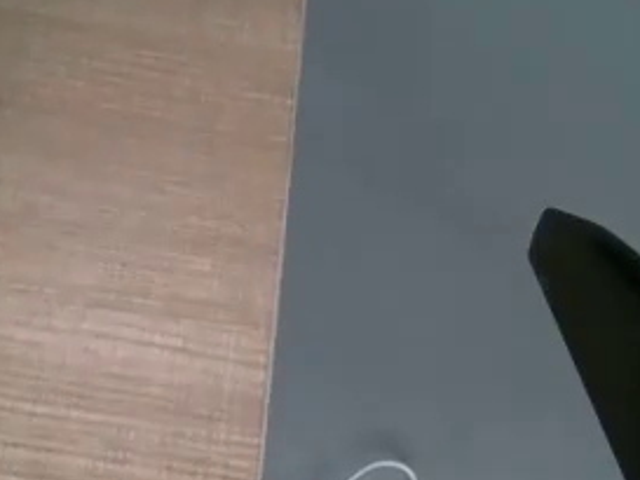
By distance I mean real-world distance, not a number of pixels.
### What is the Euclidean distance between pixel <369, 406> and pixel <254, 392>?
82.9 cm

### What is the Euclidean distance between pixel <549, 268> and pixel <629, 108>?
139.6 cm

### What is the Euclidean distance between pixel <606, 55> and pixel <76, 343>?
136.0 cm

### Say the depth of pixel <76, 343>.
25.5 cm

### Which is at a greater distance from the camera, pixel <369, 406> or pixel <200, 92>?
pixel <369, 406>

